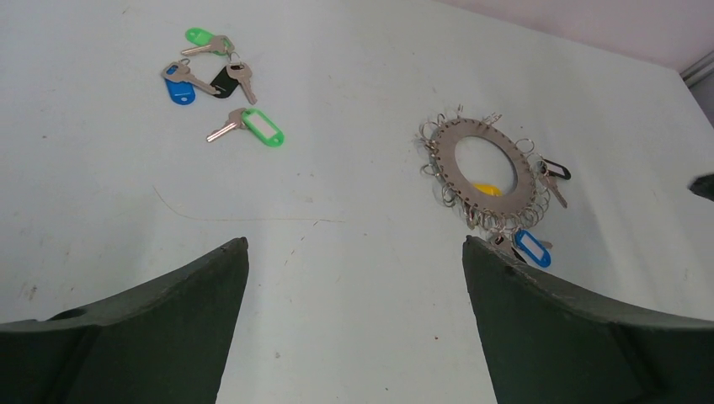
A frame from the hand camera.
If the robot shifts sideways to the camera's right, does it go toward or away from the thin silver key near 234,124?
away from

With x increasing rightward in the image, would sorting the list [the thin silver key near 234,124, the blue tag near 529,244] by descending x leave it unchanged?
no

Does moving the blue tag near 529,244 a short way to the left in the image take it farther from the black-tagged key near 224,82?
no

If the photo were flipped upside down, which of the blue tag near 529,244 or the thin silver key near 234,124 would end up nearer the top edge?
the blue tag

Which is safer from a crop that removes the top part of the photo, the blue tag near 529,244 or the thin silver key near 234,124?
the blue tag

Would nudging the green tag near 256,121 a little to the left in the camera's view make the gap between the green tag near 256,121 and the gripper larger or smaller?
larger

